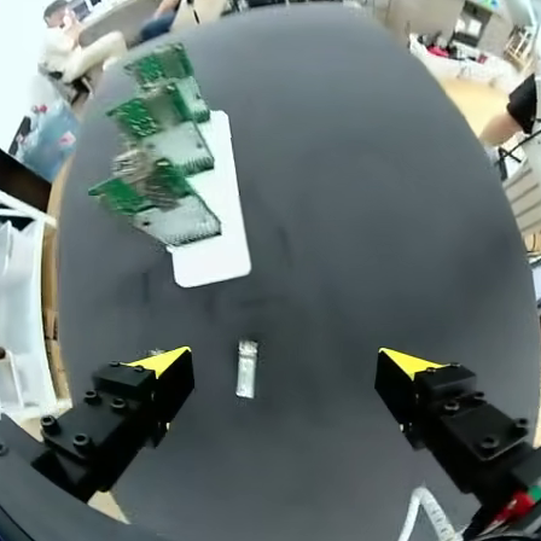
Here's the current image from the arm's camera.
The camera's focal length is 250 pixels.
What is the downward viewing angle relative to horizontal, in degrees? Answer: Approx. 78 deg.
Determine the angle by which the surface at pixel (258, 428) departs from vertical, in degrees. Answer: Approx. 90 deg.
